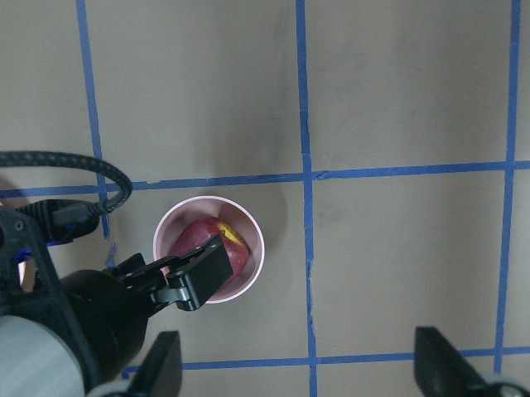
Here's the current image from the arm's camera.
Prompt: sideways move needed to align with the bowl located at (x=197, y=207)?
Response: left by 91 mm

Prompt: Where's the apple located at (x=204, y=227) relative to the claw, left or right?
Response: left

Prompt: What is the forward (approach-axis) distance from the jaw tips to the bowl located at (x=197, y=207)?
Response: 271 mm

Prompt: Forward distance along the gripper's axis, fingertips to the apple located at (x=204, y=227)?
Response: 259 mm

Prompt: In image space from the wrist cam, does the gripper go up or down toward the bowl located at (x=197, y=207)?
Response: up

